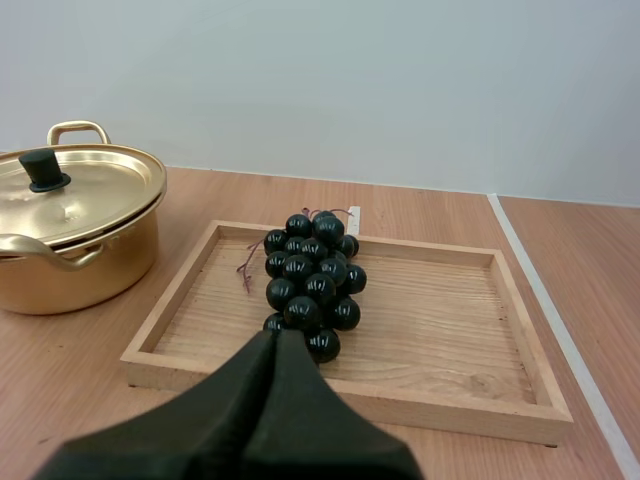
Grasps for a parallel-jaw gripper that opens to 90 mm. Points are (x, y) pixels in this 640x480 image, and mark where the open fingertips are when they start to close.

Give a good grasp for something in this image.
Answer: [[496, 325], [538, 330]]

